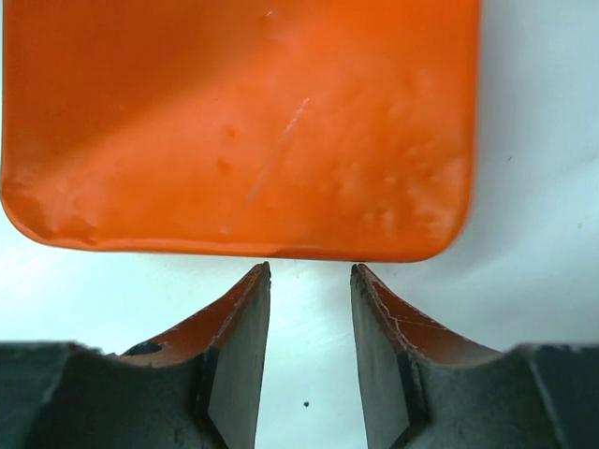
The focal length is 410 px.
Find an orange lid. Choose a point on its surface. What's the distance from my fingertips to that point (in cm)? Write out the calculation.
Where the fingertips would meet: pixel (309, 271), depth ~ 15.0 cm
Orange lid: pixel (241, 126), depth ~ 15.6 cm
Ahead = object depth - fingertip depth = 15.6 - 15.0 = 0.6 cm
Right of the fingertips ~ -2.6 cm
Down from the fingertips ~ -5.5 cm
Distance = sqrt(ahead**2 + right**2 + down**2) = sqrt(0.6**2 + (-2.6)**2 + (-5.5)**2) = 6.1 cm
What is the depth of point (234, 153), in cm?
15.6
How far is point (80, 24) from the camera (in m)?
0.160
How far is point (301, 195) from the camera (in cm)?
15.4
